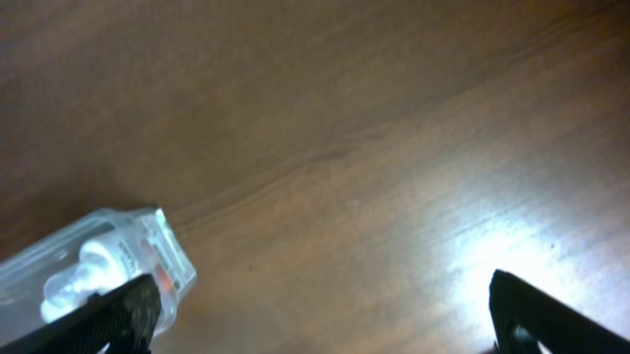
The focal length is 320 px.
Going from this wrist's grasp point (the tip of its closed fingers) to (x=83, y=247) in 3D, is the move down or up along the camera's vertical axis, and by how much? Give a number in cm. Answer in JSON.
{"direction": "down", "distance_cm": 3.3}

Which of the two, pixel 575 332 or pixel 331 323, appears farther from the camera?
pixel 331 323

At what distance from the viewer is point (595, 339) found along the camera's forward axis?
61 millimetres

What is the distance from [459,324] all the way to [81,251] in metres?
0.44

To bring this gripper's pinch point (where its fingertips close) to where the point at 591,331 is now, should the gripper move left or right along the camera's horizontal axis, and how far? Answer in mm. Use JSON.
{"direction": "right", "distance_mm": 55}

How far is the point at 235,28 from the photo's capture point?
1.250 ft

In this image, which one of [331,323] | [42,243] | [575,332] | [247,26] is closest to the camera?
[575,332]

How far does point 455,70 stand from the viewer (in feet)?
1.25

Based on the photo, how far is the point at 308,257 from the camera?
1.313ft

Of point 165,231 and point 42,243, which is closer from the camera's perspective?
point 42,243

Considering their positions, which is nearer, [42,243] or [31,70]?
[42,243]

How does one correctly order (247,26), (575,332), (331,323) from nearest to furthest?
1. (575,332)
2. (247,26)
3. (331,323)

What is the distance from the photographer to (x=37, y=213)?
40.2cm

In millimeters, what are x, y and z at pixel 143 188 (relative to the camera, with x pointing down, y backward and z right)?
(15, -397, -211)

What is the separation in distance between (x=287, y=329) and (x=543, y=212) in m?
0.35

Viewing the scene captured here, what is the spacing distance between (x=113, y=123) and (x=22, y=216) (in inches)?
6.74

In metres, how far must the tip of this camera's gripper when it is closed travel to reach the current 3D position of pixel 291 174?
0.30

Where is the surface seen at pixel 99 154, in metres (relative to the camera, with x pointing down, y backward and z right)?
(-0.026, -0.395, -0.265)

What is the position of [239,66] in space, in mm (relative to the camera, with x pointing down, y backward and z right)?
(-132, -384, -87)

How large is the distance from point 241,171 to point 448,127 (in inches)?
10.12

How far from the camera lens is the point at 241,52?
0.38 meters

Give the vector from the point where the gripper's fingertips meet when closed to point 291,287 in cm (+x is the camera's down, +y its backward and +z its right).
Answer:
(10.6, -30.9, -2.5)

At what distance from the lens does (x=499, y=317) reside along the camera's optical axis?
8.8 centimetres

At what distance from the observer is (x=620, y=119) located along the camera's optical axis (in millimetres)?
381

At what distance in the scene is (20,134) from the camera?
0.40 meters

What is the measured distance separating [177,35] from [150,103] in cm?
8.9

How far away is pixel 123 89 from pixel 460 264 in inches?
18.48
